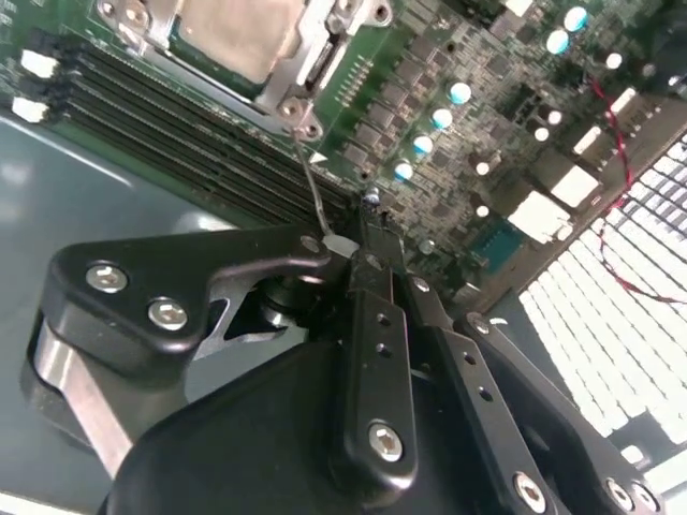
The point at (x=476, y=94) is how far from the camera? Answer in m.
0.185 m from the camera.
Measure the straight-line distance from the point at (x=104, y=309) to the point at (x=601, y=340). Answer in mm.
About 155 mm apart.
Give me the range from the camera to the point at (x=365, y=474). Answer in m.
It's 0.057 m away.
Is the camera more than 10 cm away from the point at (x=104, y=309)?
no
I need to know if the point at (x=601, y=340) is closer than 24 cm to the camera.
yes
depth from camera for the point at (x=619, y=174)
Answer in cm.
17.4 cm or so.
